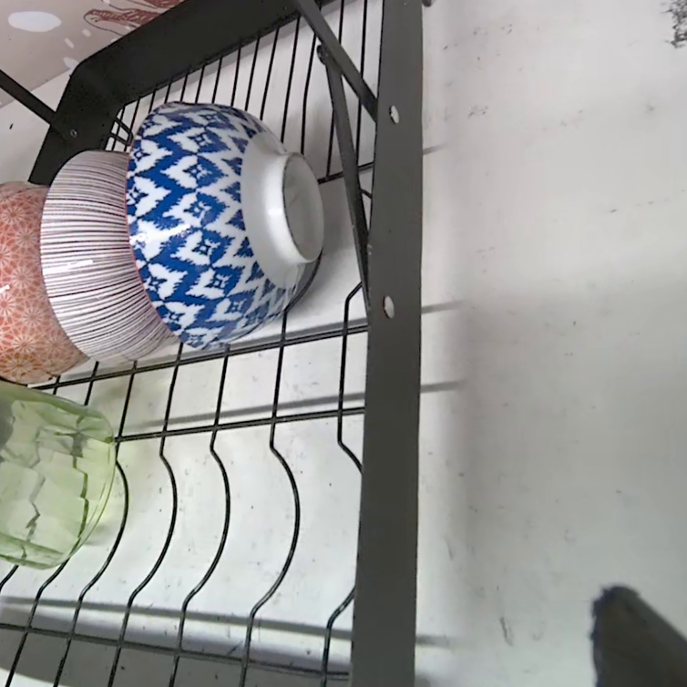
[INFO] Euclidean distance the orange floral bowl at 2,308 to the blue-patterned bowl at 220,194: 0.152 metres
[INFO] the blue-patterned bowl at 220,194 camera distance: 0.257 metres
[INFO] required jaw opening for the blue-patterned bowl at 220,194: 0.088 metres
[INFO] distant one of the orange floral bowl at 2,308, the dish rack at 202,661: the orange floral bowl
